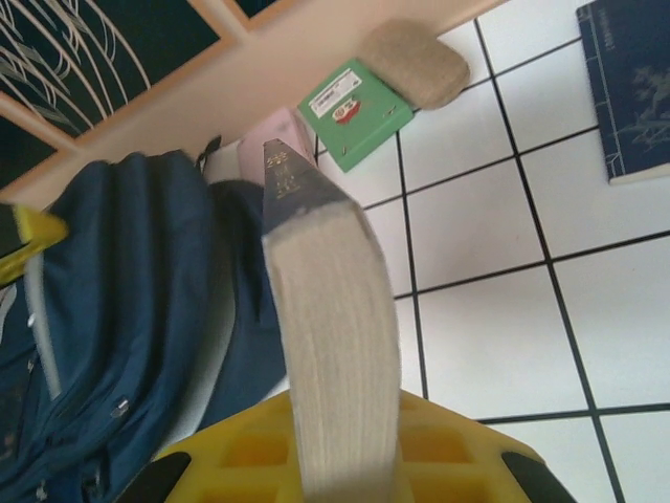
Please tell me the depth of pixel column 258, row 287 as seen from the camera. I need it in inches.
about 13.7 in
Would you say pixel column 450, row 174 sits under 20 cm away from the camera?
no
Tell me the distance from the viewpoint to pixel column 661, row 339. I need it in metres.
about 0.235 m
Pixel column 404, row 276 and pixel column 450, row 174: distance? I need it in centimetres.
about 10.1 cm
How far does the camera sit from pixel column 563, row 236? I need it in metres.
about 0.290 m
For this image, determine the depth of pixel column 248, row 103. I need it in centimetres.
about 56.4 cm
